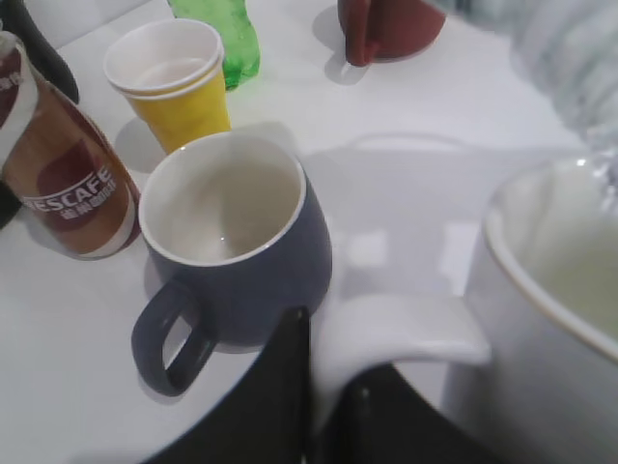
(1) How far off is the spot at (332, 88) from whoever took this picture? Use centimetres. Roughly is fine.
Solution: 38 cm
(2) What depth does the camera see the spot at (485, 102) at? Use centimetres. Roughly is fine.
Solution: 35 cm
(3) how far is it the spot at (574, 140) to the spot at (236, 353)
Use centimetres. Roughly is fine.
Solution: 26 cm
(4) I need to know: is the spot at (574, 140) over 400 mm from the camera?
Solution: nope
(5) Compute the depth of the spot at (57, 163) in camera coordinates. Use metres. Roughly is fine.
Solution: 0.25 m
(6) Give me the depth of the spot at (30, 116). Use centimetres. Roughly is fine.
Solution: 23 cm
